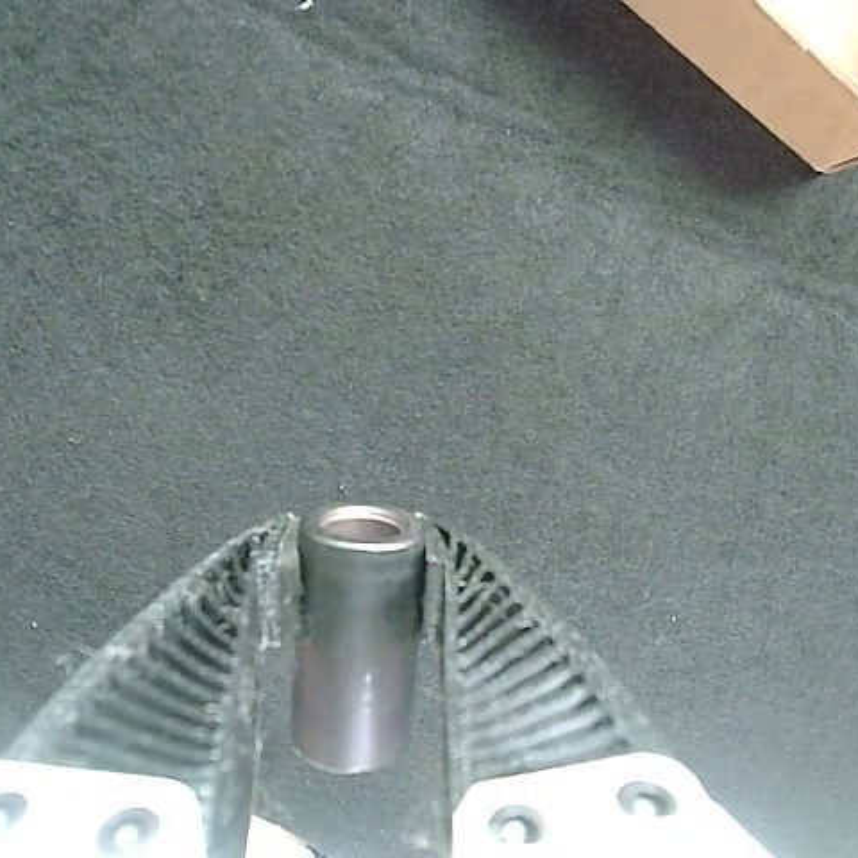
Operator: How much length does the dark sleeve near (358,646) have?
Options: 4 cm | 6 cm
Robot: 4 cm
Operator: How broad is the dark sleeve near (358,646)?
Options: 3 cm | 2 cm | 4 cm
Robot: 2 cm
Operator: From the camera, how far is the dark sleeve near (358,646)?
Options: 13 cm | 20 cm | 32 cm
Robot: 13 cm
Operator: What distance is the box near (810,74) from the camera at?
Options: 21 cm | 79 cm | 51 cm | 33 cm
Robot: 21 cm
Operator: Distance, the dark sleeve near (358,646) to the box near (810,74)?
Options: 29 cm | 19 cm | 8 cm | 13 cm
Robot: 19 cm
